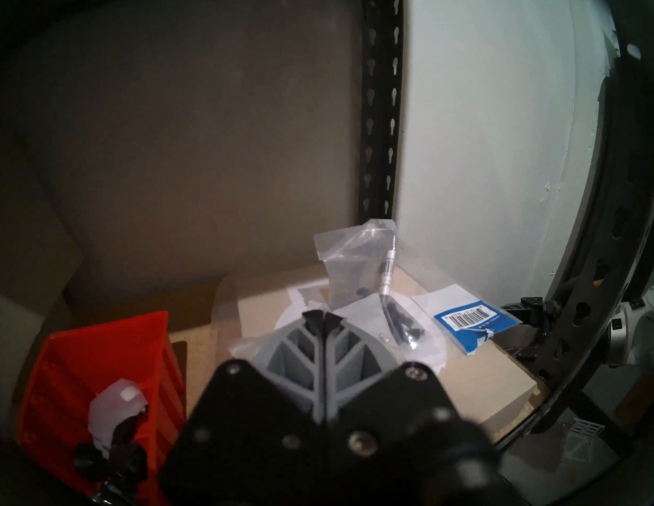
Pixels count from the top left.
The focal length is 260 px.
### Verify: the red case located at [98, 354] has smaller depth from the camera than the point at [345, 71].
Yes.

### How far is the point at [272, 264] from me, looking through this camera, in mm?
I'd say 394 mm.

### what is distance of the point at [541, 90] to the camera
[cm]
I'd estimate 45.8 cm.

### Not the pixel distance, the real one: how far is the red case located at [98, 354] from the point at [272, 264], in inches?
I get 10.0 in.

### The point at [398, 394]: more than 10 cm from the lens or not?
No.

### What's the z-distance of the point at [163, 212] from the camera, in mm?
Maybe 300 mm.

